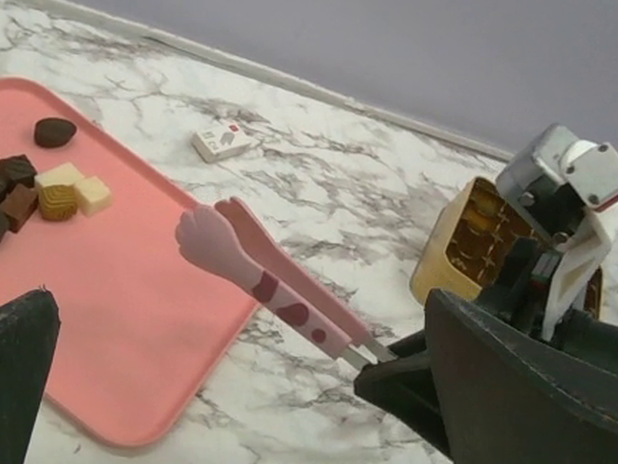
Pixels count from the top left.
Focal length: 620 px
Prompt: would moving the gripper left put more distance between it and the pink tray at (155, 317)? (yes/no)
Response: No.

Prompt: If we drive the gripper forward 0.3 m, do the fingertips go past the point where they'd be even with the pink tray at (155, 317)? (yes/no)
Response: Yes.

